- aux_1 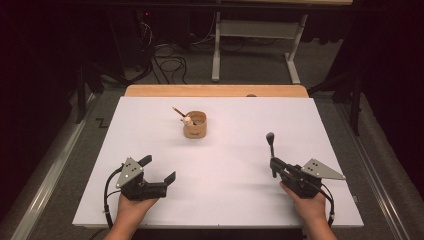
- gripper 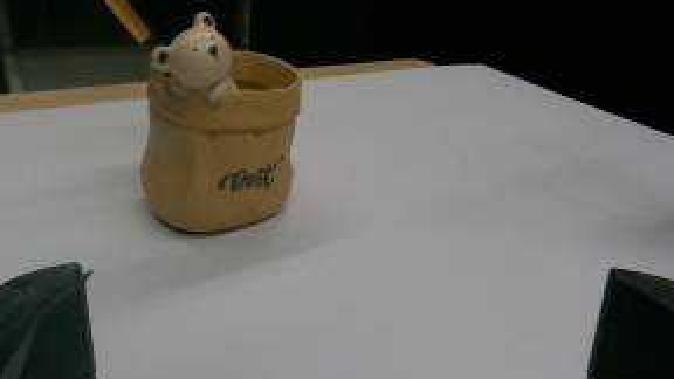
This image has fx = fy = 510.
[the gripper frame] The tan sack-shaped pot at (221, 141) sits twenty-four centimetres from the camera.
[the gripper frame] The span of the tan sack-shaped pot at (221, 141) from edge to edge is seven centimetres.
